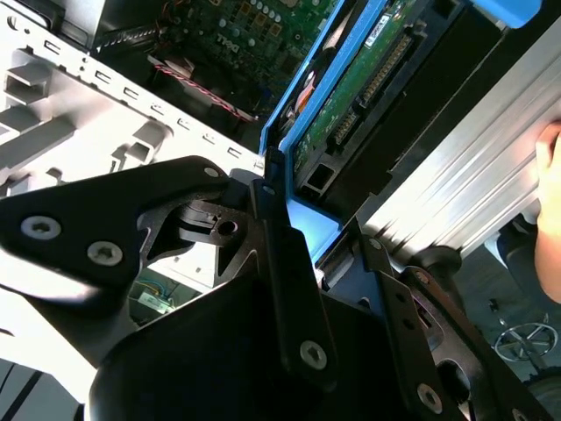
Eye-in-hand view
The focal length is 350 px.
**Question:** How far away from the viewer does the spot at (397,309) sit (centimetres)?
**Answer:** ~9.2 centimetres

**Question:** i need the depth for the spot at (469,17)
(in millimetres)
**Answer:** ~91 millimetres

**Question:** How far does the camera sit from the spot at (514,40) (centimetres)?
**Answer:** ~22.1 centimetres

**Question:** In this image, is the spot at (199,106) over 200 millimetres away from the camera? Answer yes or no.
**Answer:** yes

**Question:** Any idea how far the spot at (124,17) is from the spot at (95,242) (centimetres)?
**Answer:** ~28.2 centimetres

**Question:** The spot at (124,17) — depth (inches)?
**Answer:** ~11.1 inches

